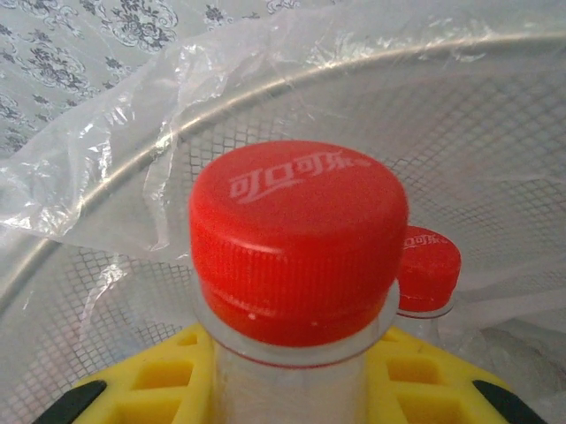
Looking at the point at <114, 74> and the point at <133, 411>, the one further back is the point at <114, 74>.
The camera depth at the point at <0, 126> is 16.3 inches.
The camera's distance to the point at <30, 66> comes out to 12.8 inches.
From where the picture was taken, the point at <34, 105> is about 14.8 inches away.
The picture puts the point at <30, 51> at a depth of 12.2 inches.
